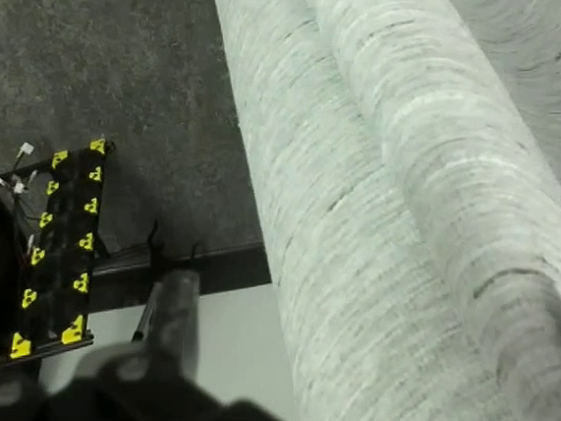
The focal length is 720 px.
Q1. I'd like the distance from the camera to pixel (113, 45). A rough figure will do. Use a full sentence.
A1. Pixel (113, 45) has a depth from the camera of 1.6 m.

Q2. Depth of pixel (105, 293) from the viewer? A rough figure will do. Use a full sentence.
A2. The depth at pixel (105, 293) is 1.9 m.

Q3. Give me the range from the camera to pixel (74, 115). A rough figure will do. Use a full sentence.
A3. The camera is separated from pixel (74, 115) by 1.7 m.

